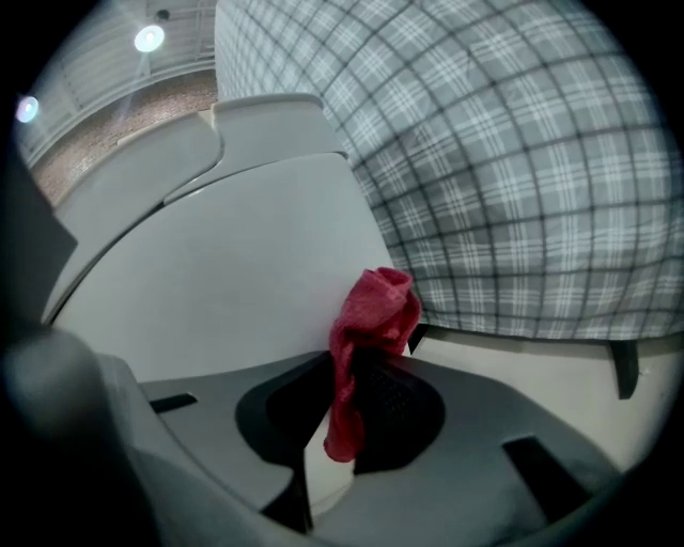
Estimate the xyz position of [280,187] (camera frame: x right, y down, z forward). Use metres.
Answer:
(-0.046, -0.062, 0.107)

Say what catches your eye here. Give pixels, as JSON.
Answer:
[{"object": "red cloth", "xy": [368, 331]}]

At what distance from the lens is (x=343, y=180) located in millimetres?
137

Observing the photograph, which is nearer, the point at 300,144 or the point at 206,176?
the point at 206,176

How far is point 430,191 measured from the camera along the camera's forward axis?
208 millimetres

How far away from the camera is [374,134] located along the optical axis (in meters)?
0.207

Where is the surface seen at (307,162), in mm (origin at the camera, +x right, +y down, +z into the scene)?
(-29, -88, 116)

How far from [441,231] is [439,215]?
27 millimetres

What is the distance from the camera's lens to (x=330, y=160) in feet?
0.419

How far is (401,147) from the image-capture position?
0.195 metres

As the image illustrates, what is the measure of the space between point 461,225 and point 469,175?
0.073m

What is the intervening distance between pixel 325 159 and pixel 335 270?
99mm

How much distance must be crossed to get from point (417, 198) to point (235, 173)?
24.2cm

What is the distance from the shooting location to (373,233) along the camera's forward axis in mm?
163

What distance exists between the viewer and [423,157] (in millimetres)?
184

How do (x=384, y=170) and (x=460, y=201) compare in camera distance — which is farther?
(x=384, y=170)

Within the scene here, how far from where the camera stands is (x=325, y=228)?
132 millimetres

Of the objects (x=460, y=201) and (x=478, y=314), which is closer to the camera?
(x=460, y=201)
